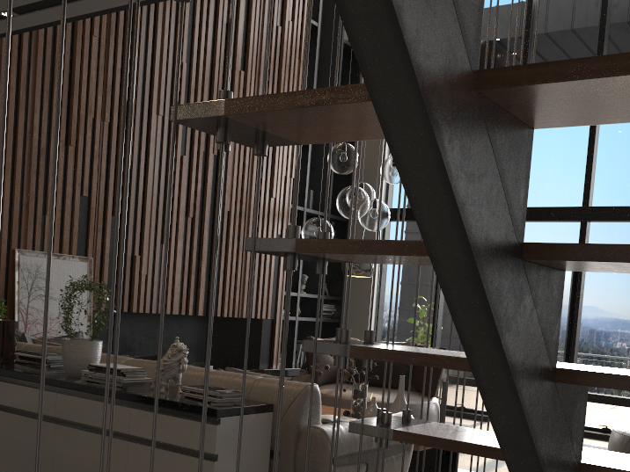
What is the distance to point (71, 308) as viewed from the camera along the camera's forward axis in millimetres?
4346

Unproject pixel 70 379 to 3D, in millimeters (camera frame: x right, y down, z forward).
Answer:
(-1304, 763, 4073)

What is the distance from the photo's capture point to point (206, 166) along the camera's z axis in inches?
307

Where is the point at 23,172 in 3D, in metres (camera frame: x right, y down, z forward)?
(-2.26, -0.48, 6.17)

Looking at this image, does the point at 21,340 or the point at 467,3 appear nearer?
the point at 467,3

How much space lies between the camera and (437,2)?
105cm

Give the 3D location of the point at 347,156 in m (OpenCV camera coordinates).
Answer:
(0.24, -0.58, 5.90)

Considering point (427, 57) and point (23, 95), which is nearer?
point (427, 57)

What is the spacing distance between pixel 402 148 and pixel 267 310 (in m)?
7.57

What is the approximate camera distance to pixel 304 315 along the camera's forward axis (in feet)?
32.2

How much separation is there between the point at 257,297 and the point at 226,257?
0.67 metres

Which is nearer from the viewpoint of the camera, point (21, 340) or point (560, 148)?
point (21, 340)

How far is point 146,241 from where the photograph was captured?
23.4 ft

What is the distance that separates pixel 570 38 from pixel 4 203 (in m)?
6.38

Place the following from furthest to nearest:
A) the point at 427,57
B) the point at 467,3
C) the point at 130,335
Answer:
the point at 130,335 → the point at 467,3 → the point at 427,57

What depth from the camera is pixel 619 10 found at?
8778 millimetres

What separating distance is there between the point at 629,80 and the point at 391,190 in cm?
913

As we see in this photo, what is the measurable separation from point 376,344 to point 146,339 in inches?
243

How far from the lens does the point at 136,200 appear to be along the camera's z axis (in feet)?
23.2

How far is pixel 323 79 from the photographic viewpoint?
397 inches

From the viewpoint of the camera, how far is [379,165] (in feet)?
32.9

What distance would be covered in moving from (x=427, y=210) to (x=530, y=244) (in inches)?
10.7

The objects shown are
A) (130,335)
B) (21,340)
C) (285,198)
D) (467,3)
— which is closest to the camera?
(467,3)
